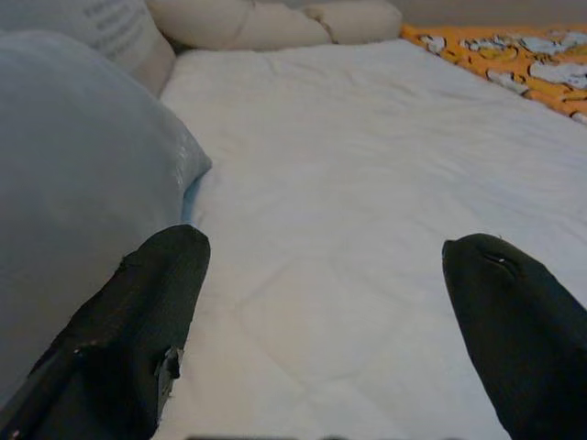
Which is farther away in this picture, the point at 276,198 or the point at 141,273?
the point at 276,198

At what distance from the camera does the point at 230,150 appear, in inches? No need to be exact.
22 inches

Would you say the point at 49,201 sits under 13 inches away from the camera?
yes

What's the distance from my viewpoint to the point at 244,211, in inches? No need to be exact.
17 inches

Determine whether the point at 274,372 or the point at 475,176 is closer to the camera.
the point at 274,372

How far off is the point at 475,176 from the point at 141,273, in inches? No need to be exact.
20 inches

